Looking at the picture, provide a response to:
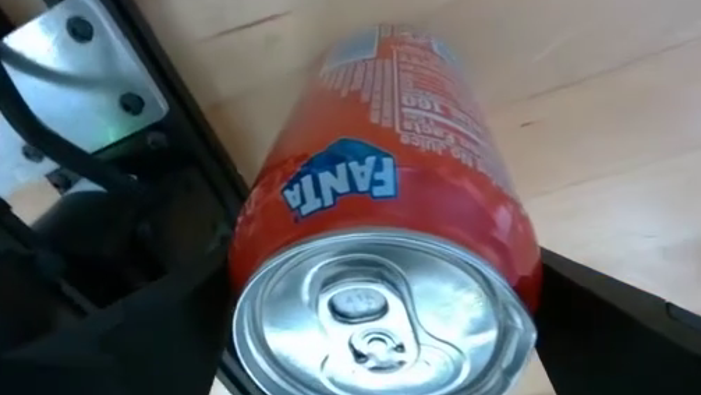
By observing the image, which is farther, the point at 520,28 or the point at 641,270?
the point at 641,270

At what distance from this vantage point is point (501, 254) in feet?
0.268

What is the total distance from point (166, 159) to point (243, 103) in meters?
0.042

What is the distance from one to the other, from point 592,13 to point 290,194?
0.484 feet

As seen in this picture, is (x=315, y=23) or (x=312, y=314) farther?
(x=315, y=23)

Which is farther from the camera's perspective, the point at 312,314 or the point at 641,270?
the point at 641,270

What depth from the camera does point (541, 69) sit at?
18.2 cm

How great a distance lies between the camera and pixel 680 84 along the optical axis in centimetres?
18.1

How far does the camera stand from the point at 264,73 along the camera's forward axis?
0.623ft

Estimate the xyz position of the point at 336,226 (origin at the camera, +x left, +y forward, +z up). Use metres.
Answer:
(0.002, 0.078, -0.005)

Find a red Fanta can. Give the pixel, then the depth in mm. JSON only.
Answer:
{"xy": [382, 210], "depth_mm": 78}

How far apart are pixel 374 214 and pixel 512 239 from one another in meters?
0.027

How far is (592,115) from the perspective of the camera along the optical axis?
0.191 m

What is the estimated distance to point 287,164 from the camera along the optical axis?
0.314 feet

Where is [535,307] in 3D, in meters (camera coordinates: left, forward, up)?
(-0.037, 0.092, -0.022)

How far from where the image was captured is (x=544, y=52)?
178 millimetres

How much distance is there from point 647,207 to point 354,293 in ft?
0.620

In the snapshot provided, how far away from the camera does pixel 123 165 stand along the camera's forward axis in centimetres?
17.9
